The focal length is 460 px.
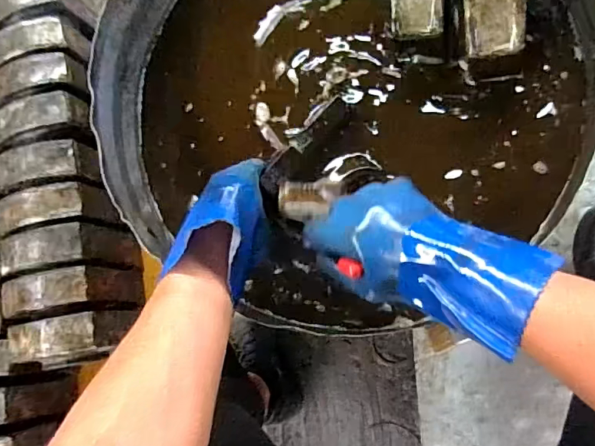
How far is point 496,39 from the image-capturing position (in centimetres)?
48.7

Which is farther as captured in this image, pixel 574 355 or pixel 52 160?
pixel 52 160

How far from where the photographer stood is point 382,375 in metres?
0.823

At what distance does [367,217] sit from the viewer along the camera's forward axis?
0.377 metres

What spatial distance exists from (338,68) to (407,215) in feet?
1.019

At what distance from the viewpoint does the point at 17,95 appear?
0.975m

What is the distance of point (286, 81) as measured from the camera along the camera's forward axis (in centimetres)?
63.3

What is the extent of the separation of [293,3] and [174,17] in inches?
6.70

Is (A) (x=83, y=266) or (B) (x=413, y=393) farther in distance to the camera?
(A) (x=83, y=266)

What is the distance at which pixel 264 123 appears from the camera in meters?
0.629

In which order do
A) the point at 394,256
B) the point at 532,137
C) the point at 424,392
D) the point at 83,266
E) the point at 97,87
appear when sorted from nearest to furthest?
1. the point at 394,256
2. the point at 532,137
3. the point at 97,87
4. the point at 424,392
5. the point at 83,266

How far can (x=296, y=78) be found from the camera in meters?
0.630

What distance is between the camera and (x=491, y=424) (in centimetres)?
75.1

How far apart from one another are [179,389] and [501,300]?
0.242m

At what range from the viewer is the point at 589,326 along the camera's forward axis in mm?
267

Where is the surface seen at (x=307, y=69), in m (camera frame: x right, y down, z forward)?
(0.021, -0.197, 0.626)

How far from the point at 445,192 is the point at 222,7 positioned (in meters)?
0.416

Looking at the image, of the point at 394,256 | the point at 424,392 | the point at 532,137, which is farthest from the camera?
the point at 424,392

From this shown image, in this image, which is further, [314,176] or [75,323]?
[75,323]

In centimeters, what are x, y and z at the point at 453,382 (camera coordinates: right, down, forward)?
(28.3, 28.7, 77.9)

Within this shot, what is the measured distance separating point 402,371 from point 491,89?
51.0cm

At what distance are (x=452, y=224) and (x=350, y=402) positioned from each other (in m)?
0.582

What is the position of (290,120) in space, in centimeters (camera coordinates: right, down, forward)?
(-0.1, -13.1, 62.2)
